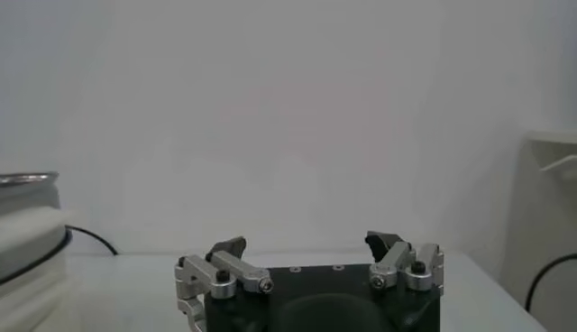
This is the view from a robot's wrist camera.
Question: What's the depth of point x=57, y=213 in this frame?
[A] 13.9 centimeters
[B] 50.7 centimeters
[C] 96.8 centimeters
[D] 26.6 centimeters
Answer: D

Question: What's the camera's distance to point x=328, y=169?
[A] 56.6 centimeters
[B] 14.2 centimeters
[C] 28.4 centimeters
[D] 7.1 centimeters
Answer: A

Question: Estimate the distance that separates point x=57, y=213 and point x=440, y=88.
[A] 56.5 centimeters
[B] 93.3 centimeters
[C] 20.8 centimeters
[D] 34.3 centimeters
Answer: A

Question: I need to know: is point x=528, y=96 over 20 centimeters from the camera?
[A] No
[B] Yes
Answer: B

Question: So how far away from us is point x=440, y=88 in this picture?
[A] 24.9 centimeters
[B] 12.0 centimeters
[C] 5.8 centimeters
[D] 51.6 centimeters
Answer: D

